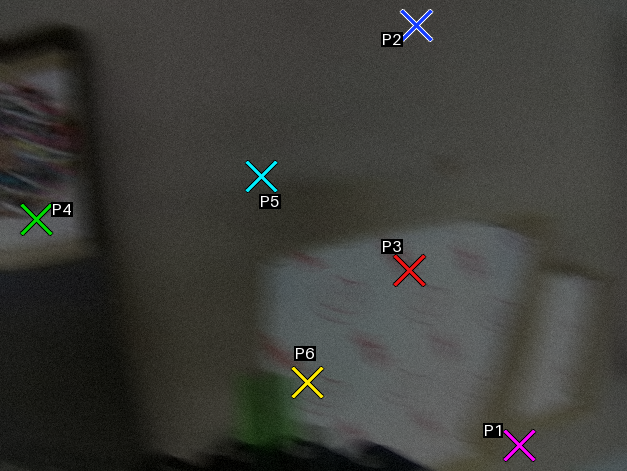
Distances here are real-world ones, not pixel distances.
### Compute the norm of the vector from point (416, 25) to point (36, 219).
around 323 mm

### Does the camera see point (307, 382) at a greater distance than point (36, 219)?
no

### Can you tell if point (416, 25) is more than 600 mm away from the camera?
no

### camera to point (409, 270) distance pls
around 161 mm

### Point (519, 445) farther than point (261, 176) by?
around 67 mm

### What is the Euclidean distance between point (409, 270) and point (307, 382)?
around 57 mm

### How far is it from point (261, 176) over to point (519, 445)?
around 360 mm

